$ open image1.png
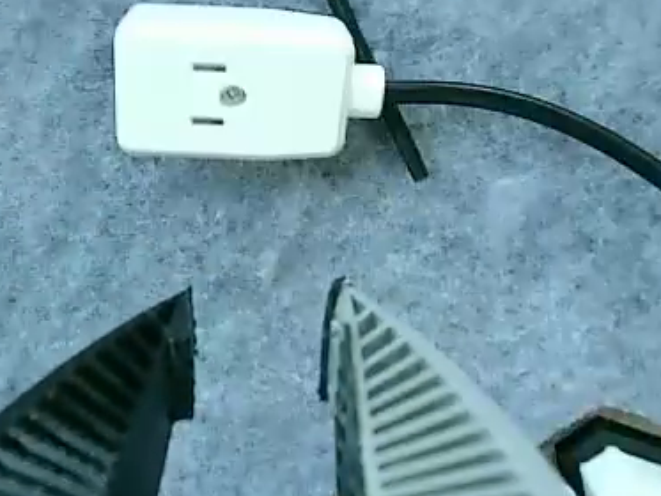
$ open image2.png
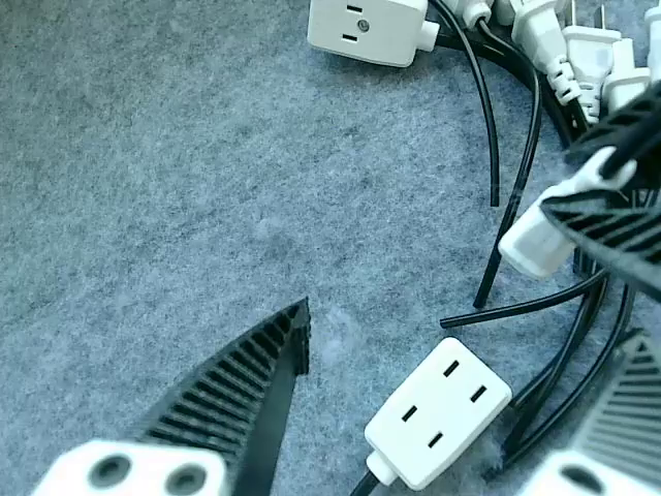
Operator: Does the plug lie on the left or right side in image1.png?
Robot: left
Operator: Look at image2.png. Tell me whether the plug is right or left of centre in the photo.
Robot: right
